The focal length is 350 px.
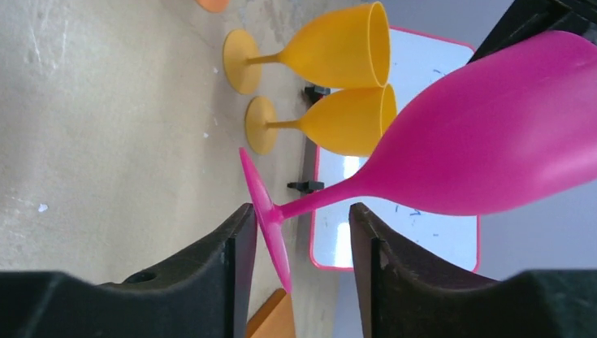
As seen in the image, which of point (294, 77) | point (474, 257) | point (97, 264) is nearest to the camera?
point (97, 264)

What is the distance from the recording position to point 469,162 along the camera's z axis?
154 mm

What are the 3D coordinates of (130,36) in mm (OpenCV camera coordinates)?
(-136, -107, 287)

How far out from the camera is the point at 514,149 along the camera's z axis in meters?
0.146

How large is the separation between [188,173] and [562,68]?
0.302 metres

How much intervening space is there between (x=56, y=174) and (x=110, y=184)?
4.0 centimetres

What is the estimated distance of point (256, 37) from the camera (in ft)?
1.456

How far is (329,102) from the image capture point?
1.265ft

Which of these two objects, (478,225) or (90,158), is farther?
(478,225)

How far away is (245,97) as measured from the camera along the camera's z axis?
1.405 ft

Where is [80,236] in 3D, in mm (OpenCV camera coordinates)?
(-156, 49, 255)

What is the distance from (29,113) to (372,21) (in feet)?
1.003

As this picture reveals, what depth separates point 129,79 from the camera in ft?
0.941

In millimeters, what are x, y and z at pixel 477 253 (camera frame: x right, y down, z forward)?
(304, 144, 588)

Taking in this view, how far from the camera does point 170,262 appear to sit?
3.35 inches

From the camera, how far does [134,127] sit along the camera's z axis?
0.957 ft

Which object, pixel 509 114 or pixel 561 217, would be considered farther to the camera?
pixel 561 217

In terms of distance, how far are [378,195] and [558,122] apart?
0.081 meters

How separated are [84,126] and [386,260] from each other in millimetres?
250

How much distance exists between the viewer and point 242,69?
1.362 ft

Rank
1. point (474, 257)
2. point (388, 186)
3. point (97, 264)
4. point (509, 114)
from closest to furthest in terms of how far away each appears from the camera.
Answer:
point (509, 114)
point (388, 186)
point (97, 264)
point (474, 257)

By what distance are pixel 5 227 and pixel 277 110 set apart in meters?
0.339

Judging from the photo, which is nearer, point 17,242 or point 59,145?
point 17,242
